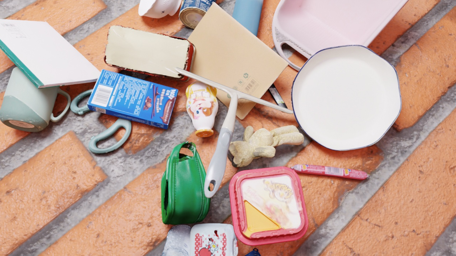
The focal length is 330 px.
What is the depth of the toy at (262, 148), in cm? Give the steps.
Edge pixels: (228, 158), (302, 134)
Actual span ≈ 14.9 cm
Span in the image = sqrt((302 - 228)^2 + (158 - 134)^2) = 78 px
Distance = focal length * actual span / span in the image = 330 * 14.9 / 78 = 63.0 cm
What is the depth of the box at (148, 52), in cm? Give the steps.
Edge pixels: (106, 44), (192, 62)
Actual span ≈ 17.7 cm
Span in the image = sqrt((192 - 106)^2 + (62 - 44)^2) = 88 px
Distance = focal length * actual span / span in the image = 330 * 17.7 / 88 = 66.4 cm
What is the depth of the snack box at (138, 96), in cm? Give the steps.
Edge pixels: (92, 89), (172, 110)
Actual span ≈ 16.5 cm
Span in the image = sqrt((172 - 92)^2 + (110 - 89)^2) = 83 px
Distance = focal length * actual span / span in the image = 330 * 16.5 / 83 = 65.6 cm
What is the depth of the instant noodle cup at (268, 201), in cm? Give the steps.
Edge pixels: (269, 167), (269, 243)
Actual span ≈ 12.9 cm
Span in the image = 243 - 167 = 76 px
Distance = focal length * actual span / span in the image = 330 * 12.9 / 76 = 56.0 cm
